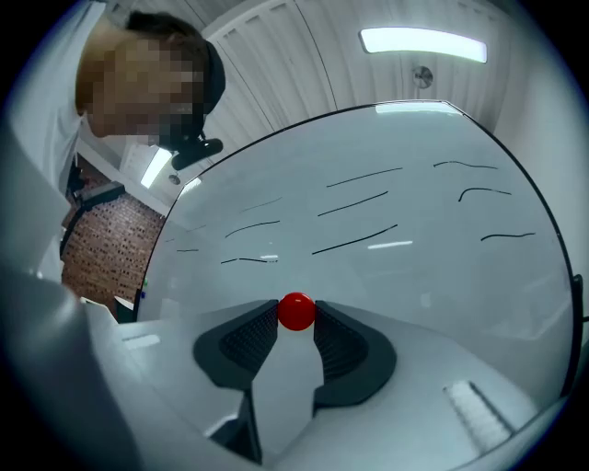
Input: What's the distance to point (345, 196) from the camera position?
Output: The camera is 19.0 cm from point (345, 196).
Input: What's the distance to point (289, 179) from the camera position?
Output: The camera is 25.3 cm from point (289, 179).
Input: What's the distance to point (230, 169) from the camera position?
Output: The camera is 39.8 cm from point (230, 169).
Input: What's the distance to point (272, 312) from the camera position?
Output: The camera is 9.5 cm from point (272, 312).
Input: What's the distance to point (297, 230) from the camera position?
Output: The camera is 19.6 cm from point (297, 230).
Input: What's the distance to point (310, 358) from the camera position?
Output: The camera is 11.8 cm from point (310, 358).
